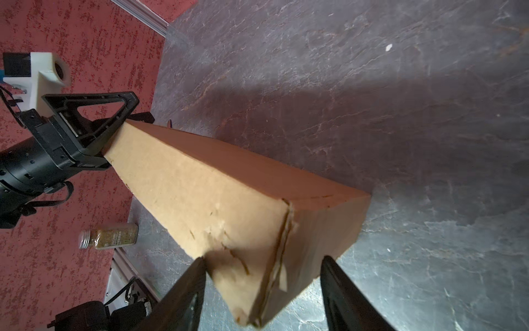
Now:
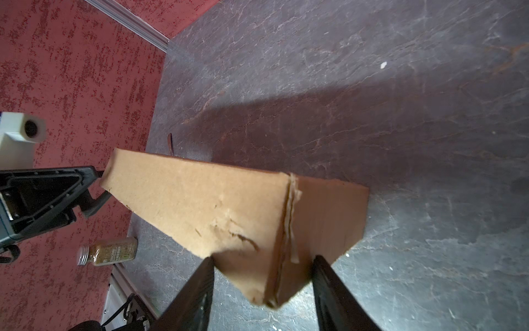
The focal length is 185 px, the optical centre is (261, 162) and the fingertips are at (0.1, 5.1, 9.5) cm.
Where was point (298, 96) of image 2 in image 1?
[300, 81]
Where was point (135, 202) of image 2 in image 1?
[135, 184]
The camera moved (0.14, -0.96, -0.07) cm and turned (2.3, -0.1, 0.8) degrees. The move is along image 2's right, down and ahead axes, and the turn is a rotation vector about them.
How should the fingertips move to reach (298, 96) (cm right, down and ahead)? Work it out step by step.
Same point in image 1: (300, 81)
Lens distortion: small
With the camera's turn undone = (300, 81) rotated by (-2.3, 0.1, -0.8) degrees = (299, 89)
Disparity in y = 89 - 96 = -7 px, too small to triangulate
Depth by eye: about 27.6 cm
Right of the camera: about 5.6 cm
Down from the camera: about -9.0 cm
Offset = (right, down, depth) - fingertips = (5.6, -9.0, 27.6) - (0.1, 5.1, 9.5) = (5.5, -14.1, 18.1) cm
Is that point where the fingertips would close? no
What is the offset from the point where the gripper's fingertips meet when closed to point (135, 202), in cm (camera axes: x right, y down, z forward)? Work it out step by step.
Same point in image 1: (135, 184)
Lens distortion: small, but non-square pixels can throw off triangulation
Depth by eye: about 17.1 cm
Right of the camera: about -11.6 cm
Down from the camera: about 3.5 cm
Offset = (right, down, depth) - fingertips = (-11.6, 3.5, 17.1) - (0.1, 5.1, 9.5) = (-11.7, -1.6, 7.6) cm
Is that point where the fingertips would close? no
